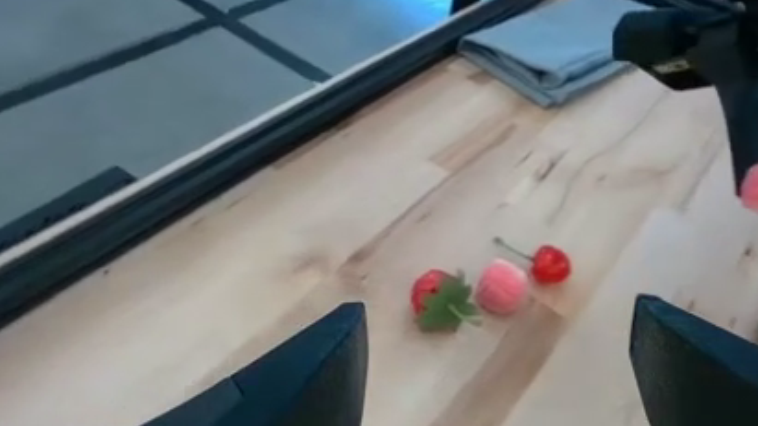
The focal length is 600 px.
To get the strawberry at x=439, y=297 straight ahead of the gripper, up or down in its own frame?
Down

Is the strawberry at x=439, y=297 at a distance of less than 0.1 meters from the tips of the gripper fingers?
No

